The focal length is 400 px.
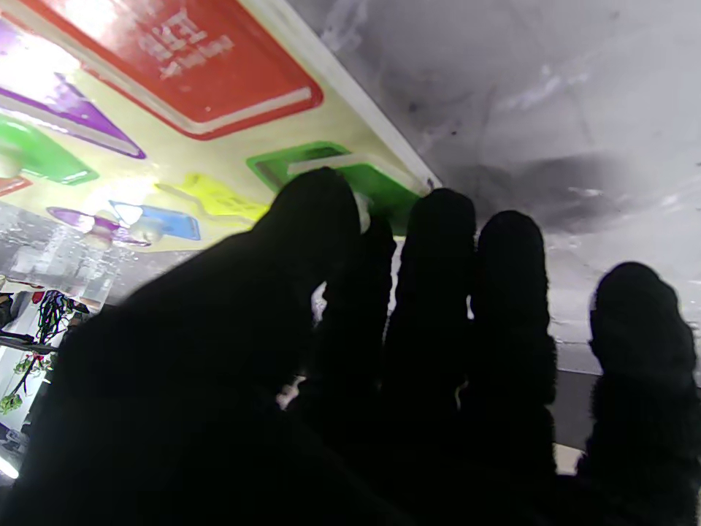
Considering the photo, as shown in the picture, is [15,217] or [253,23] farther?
[15,217]

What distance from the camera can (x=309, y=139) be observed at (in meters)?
0.100

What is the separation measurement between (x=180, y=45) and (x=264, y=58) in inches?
0.69

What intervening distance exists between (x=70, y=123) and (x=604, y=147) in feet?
0.473

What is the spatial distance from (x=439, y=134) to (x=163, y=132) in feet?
0.250

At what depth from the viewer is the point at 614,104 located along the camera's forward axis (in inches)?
2.83

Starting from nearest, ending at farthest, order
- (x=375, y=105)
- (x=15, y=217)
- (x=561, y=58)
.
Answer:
(x=561, y=58)
(x=375, y=105)
(x=15, y=217)

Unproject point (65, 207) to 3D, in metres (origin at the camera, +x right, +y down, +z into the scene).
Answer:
(-0.142, -0.028, 0.206)

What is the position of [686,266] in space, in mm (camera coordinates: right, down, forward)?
(112, 1, 126)

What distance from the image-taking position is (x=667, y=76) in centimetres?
6.4

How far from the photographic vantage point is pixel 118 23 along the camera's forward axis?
7.9cm

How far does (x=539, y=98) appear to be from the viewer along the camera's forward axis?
0.075 meters

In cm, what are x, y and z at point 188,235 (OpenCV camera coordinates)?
(-7.8, -1.3, 19.6)

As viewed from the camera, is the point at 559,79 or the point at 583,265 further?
the point at 583,265

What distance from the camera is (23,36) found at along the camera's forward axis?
0.089 m

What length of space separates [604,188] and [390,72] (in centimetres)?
6.2

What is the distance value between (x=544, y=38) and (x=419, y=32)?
0.021 m

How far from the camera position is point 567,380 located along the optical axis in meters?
0.388

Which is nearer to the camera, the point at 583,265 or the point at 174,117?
the point at 174,117

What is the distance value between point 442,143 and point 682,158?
0.051 meters

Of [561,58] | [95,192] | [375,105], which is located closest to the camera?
[561,58]

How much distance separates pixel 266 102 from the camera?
0.091 meters

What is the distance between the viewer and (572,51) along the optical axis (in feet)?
0.210
